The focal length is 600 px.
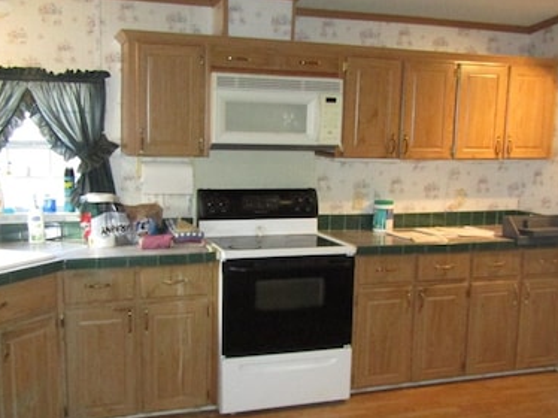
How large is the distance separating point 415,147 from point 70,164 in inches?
85.3

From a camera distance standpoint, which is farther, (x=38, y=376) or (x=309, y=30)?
(x=309, y=30)

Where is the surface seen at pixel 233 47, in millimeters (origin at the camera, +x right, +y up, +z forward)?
(-258, 915, 3470)

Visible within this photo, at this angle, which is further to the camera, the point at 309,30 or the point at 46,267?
the point at 309,30

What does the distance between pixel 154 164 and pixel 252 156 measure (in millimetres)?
616

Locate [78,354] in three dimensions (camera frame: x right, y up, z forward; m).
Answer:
(-1.04, -0.75, 3.10)

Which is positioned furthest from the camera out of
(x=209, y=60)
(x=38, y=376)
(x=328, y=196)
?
(x=328, y=196)

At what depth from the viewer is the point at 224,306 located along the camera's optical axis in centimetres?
325

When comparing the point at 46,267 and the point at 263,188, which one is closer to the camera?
the point at 46,267

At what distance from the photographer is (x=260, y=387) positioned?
131 inches

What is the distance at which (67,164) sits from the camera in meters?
3.71

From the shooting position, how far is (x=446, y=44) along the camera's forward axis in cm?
430

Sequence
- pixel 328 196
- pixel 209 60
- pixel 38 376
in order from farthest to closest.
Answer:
pixel 328 196, pixel 209 60, pixel 38 376

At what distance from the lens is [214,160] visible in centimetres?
378

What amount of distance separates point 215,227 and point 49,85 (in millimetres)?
1250

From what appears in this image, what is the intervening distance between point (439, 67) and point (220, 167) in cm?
154

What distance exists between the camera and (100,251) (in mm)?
3192

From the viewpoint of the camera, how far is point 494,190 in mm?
4483

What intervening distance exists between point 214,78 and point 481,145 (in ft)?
6.12

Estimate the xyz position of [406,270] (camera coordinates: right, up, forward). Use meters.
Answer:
(0.77, -0.38, 3.64)

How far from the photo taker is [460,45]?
4.33 m

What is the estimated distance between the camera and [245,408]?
10.8 feet

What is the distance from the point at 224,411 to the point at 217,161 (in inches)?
59.0
